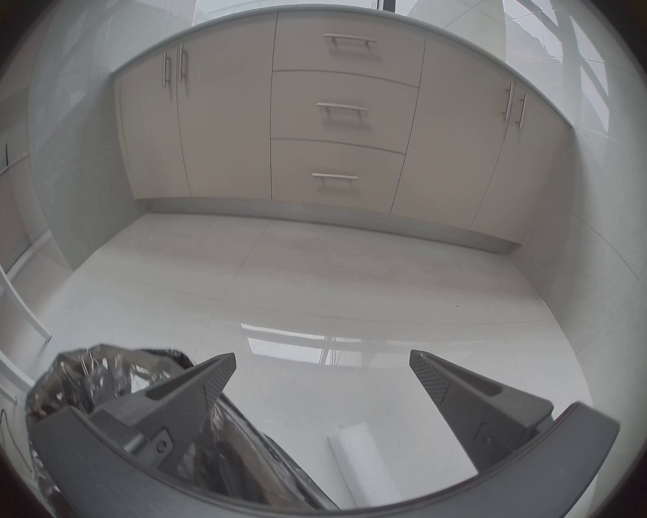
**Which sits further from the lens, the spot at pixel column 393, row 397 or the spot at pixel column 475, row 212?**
The spot at pixel column 475, row 212

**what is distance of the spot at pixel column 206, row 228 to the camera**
67.5 cm

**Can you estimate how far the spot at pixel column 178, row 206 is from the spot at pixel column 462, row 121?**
121.5 cm

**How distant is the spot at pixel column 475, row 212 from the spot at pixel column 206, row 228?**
111.3 cm

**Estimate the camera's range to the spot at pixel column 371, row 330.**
39.8 cm

